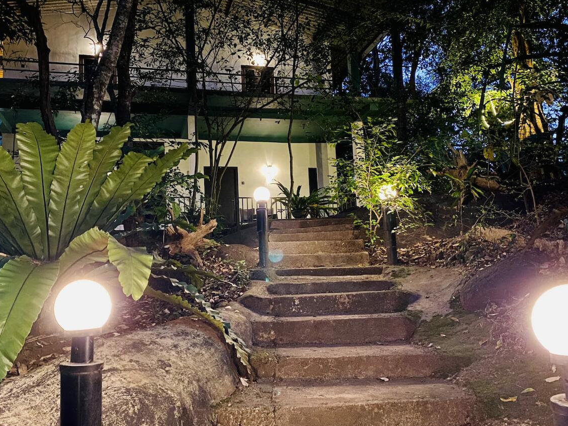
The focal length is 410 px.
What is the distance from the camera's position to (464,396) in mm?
2530

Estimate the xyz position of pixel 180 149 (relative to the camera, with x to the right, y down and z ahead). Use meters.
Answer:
(-0.69, -0.42, 2.75)

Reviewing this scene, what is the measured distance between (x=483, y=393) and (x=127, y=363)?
6.84 ft

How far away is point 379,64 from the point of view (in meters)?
12.5

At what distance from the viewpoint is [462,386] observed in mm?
2679

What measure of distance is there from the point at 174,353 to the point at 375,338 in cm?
190

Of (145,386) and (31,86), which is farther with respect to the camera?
(31,86)

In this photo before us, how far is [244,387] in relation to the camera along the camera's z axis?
2848mm

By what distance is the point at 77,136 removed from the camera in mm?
2410

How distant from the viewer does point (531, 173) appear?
595 centimetres

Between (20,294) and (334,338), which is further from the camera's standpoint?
(334,338)

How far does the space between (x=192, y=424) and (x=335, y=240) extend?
16.1 feet

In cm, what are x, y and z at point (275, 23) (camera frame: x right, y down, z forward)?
(-21, -456, 1009)

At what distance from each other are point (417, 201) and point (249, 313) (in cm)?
420

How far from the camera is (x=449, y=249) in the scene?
5442 millimetres

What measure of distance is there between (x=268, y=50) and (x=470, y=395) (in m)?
9.21

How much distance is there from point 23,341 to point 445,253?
16.0ft

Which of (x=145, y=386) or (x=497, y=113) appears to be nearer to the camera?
(x=145, y=386)

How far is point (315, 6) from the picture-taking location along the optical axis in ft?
34.4

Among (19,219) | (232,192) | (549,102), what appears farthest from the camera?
(232,192)

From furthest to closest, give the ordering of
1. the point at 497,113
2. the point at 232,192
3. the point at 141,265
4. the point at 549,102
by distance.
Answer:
the point at 232,192, the point at 497,113, the point at 549,102, the point at 141,265

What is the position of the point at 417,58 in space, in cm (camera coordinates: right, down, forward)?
(285, -330, 907)

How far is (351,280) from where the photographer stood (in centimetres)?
479
